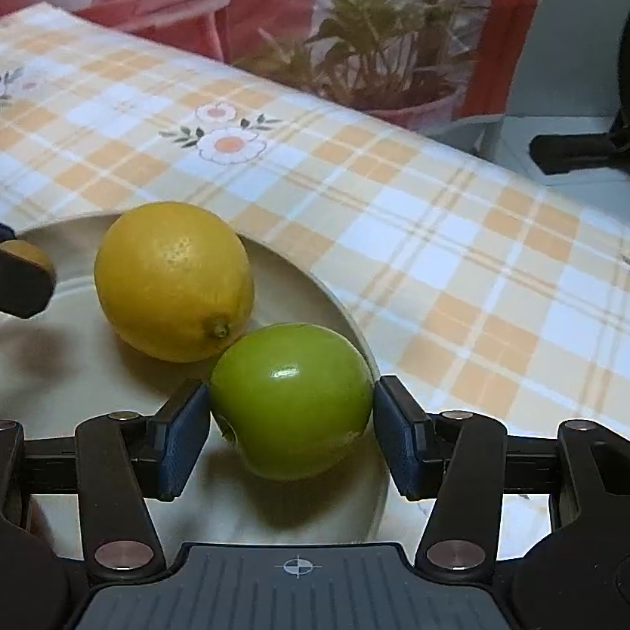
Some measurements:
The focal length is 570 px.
Which is the shorter object by length in real life, the yellow lemon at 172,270 or the green fruit at 289,392? the green fruit
I need the yellow lemon at the green fruit at 289,392. Do I move it left or right in the picture? right
in the picture, is the yellow lemon down or up relative to the green fruit at 289,392? up
